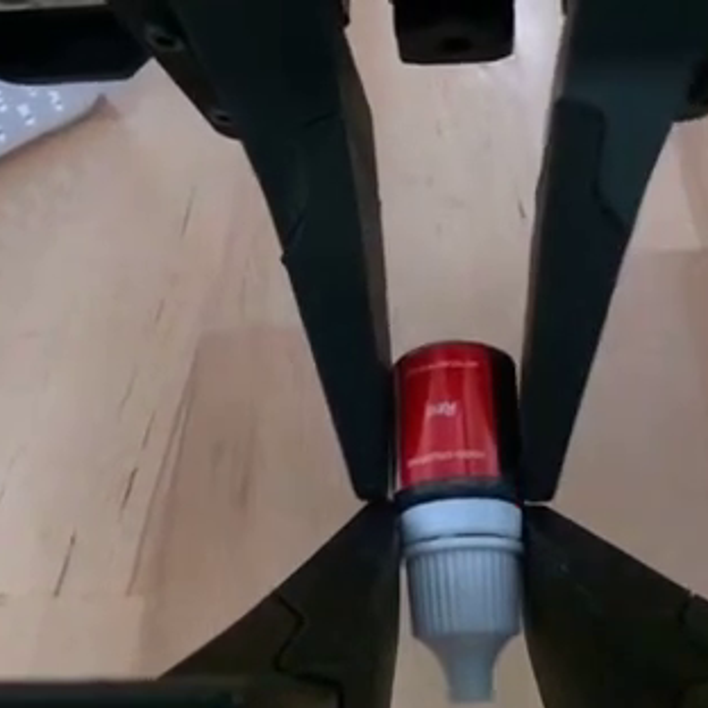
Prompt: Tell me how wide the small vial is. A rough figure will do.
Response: The real-world width of the small vial is close to 16 mm.

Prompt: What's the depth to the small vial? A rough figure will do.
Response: The estimated depth of the small vial from the camera is 96 mm.

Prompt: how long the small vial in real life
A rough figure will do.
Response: The true length of the small vial, not its pixel size, is 48 mm.

